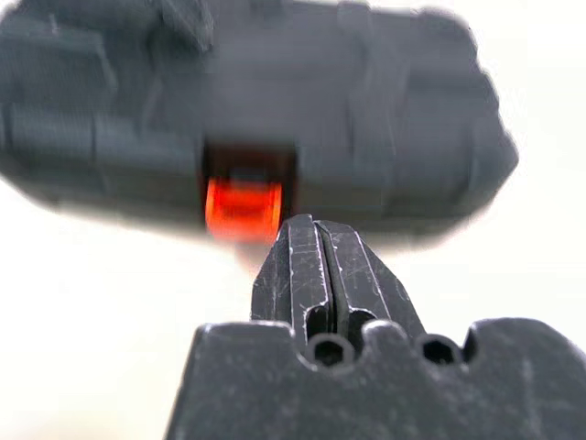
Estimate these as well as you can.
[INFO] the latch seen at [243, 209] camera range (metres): 0.150
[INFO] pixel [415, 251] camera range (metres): 0.183
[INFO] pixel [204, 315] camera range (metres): 0.160
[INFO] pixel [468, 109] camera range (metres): 0.167
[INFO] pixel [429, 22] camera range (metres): 0.208
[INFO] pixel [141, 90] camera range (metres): 0.152
